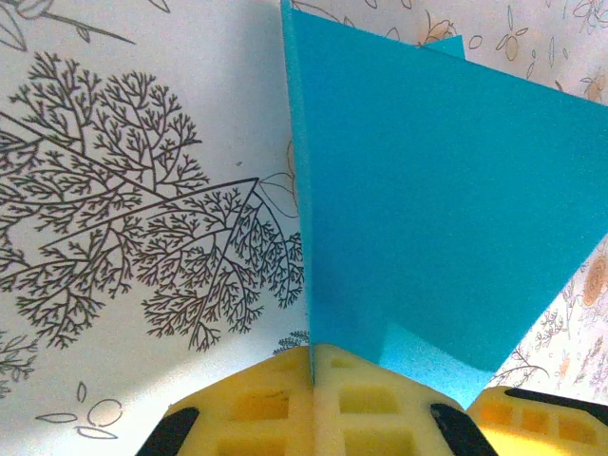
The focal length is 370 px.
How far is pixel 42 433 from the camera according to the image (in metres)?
0.08

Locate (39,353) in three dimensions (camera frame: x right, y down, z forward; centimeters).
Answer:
(-5.7, 2.7, 7.8)

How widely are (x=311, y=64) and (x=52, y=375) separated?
0.315ft

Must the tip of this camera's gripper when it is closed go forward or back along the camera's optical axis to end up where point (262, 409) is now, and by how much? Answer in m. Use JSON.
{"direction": "back", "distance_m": 0.021}

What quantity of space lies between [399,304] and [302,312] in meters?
0.03

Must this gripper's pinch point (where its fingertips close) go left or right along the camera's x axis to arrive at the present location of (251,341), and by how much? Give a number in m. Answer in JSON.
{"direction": "left", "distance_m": 0.018}

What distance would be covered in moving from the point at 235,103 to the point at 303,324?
0.226ft

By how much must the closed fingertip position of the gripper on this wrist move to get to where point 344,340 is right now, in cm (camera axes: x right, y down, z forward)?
(0.9, 0.0, 1.8)

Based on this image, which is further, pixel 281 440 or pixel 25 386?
pixel 25 386

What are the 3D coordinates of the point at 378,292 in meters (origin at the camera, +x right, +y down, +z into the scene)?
(0.022, 0.019, 0.112)

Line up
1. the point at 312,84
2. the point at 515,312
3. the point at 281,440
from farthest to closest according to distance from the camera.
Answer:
the point at 515,312, the point at 312,84, the point at 281,440

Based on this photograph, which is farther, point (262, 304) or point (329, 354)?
point (262, 304)

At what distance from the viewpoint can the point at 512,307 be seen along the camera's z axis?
128mm

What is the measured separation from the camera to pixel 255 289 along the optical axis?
10.5cm

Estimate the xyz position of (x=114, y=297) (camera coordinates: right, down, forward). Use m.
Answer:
(-0.044, 0.016, 0.084)

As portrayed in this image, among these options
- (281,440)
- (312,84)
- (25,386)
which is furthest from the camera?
(312,84)

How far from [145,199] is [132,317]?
0.093 ft

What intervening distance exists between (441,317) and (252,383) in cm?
7.5

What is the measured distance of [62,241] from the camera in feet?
0.25

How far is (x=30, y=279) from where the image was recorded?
0.07 m

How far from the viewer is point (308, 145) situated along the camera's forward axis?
3.99 inches

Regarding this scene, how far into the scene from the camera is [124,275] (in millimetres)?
84

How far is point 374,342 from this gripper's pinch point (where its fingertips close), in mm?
29

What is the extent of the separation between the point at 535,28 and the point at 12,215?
19.7 cm

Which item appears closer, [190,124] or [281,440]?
[281,440]

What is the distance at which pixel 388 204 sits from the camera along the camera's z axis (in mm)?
109

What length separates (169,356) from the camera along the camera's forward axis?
9.4cm
